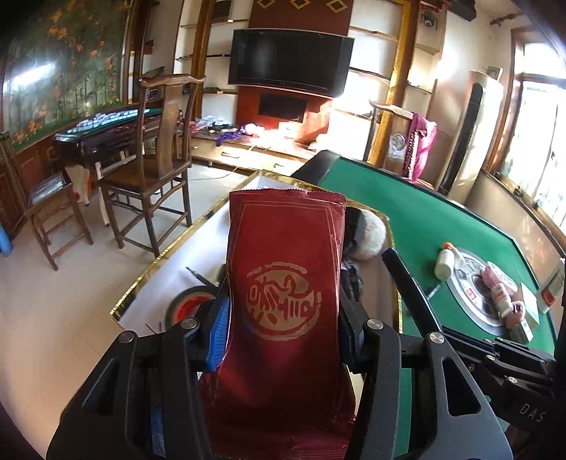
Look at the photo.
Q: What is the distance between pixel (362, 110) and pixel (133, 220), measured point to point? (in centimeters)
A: Just about 226.1 cm.
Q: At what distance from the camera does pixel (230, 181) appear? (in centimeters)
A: I'd say 202.3 cm.
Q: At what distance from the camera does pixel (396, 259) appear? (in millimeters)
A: The camera is 145 mm from pixel (396, 259).
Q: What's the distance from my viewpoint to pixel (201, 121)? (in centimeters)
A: Close to 223.8 cm.
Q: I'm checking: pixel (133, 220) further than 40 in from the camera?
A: yes
